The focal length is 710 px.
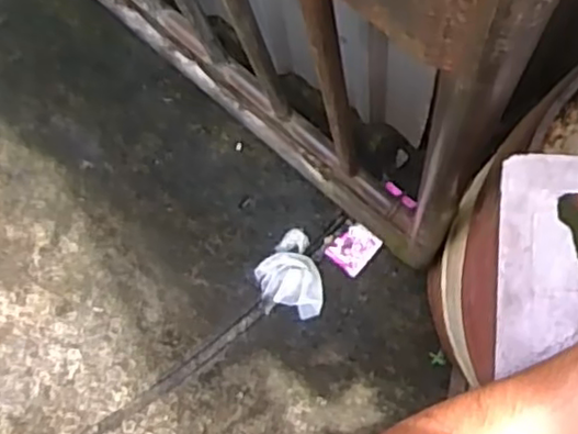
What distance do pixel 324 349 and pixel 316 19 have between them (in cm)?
101.1

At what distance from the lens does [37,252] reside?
5.434 ft

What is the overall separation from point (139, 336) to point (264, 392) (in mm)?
302

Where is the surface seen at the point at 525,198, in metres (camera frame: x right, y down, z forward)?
(0.170, -0.013, 0.495)

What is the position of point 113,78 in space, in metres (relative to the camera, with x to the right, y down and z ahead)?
(-0.397, -0.315, 1.705)

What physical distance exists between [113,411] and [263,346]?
355 millimetres

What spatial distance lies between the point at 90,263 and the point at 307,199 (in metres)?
0.507

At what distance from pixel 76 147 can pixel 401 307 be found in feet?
2.709

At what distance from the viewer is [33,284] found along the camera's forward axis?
1.647 m

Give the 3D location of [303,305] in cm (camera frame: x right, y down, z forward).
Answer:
(3.5, 19.4, 153.0)

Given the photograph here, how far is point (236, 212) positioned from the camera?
1613 mm

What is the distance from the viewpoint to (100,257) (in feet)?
5.366

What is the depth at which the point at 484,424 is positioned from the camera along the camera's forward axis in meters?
0.348

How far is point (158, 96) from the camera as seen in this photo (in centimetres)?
167.6

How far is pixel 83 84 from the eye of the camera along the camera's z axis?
5.621ft

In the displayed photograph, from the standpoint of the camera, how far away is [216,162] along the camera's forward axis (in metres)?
1.629

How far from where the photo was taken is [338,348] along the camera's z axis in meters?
1.499

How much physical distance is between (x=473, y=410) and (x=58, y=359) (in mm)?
1405
